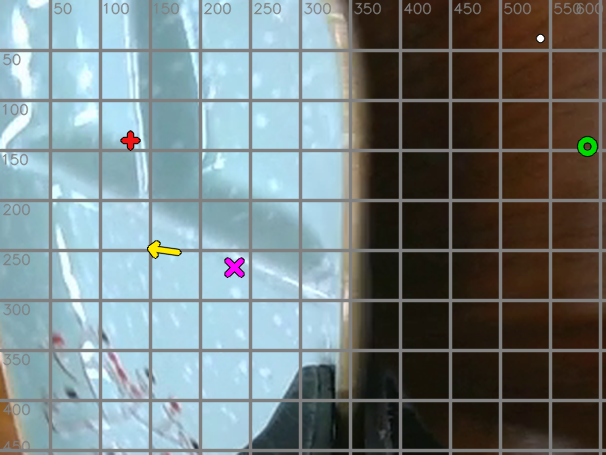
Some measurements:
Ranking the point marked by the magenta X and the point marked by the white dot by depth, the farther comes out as the point marked by the magenta X.
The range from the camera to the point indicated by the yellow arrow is 18.3 centimetres.
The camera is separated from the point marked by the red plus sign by 17.8 centimetres.
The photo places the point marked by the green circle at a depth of 11.5 centimetres.
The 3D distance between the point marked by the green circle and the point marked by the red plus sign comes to 10.3 centimetres.
